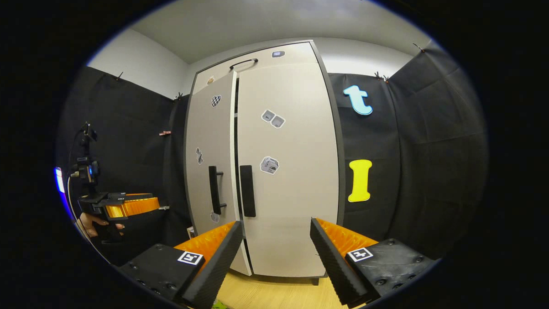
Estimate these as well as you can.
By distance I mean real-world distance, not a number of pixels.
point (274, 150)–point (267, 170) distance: 5.6 centimetres
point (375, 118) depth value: 88.8 centimetres
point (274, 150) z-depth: 36.1 centimetres
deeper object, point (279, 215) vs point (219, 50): Point (219, 50)
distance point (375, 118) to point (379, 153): 30.0 centimetres
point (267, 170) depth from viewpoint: 36.0 centimetres
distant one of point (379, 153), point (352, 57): Point (352, 57)
